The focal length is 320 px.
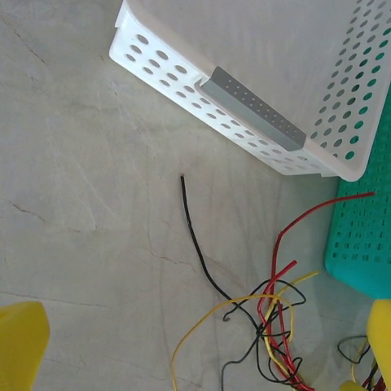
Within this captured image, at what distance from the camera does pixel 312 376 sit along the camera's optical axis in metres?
0.321

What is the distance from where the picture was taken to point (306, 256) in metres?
0.324

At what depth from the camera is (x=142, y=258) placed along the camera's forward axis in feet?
0.813

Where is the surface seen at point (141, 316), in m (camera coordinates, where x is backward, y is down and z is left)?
(-0.245, 0.093, 0.041)

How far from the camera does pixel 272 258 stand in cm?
30.4

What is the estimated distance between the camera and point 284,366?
11.99 inches

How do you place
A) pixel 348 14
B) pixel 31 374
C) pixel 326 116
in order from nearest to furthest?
1. pixel 31 374
2. pixel 326 116
3. pixel 348 14

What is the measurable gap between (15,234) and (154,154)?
0.112 meters

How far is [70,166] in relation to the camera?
0.745 ft

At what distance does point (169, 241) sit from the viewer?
10.15 inches

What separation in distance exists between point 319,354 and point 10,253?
0.305 m

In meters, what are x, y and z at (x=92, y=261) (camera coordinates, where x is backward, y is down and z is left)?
(-0.231, 0.047, 0.073)

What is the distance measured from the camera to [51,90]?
0.733ft

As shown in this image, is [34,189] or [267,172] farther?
[267,172]

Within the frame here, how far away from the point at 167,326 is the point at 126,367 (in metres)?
0.041

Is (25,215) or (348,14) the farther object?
(348,14)

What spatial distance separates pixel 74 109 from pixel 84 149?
0.029m

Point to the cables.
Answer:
(274, 313)
